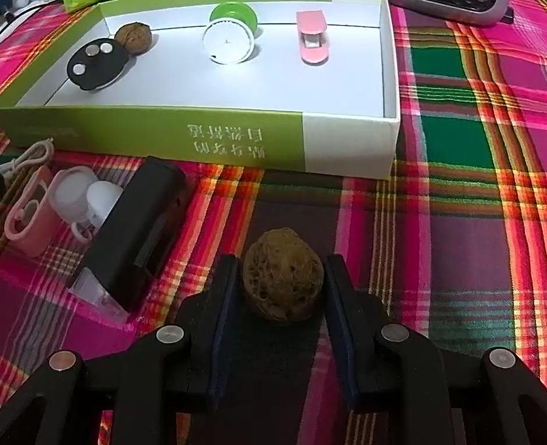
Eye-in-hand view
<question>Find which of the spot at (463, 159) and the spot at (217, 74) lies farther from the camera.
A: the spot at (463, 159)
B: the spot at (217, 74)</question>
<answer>B: the spot at (217, 74)</answer>
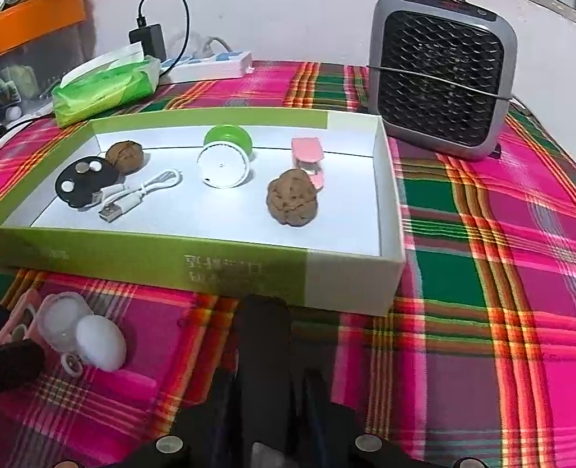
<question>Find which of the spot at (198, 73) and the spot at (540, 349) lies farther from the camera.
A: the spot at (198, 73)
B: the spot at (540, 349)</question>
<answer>A: the spot at (198, 73)</answer>
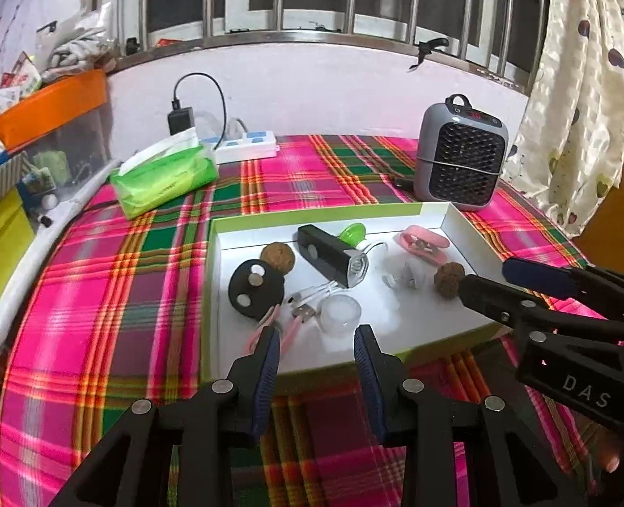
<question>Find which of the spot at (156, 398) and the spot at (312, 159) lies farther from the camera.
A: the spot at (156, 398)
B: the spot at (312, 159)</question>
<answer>B: the spot at (312, 159)</answer>
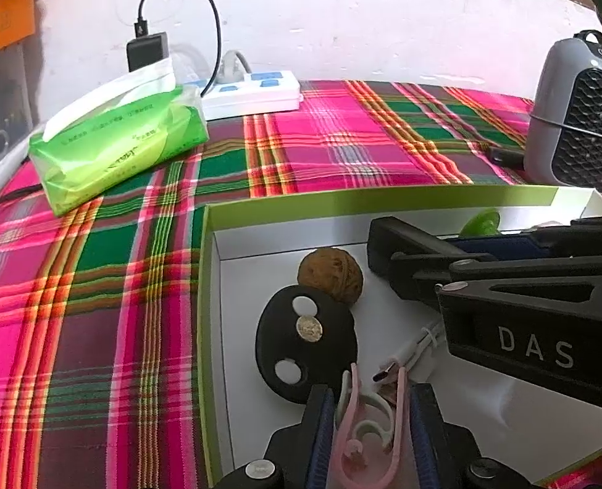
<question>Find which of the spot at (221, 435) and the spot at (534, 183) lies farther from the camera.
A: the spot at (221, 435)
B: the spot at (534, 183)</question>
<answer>B: the spot at (534, 183)</answer>
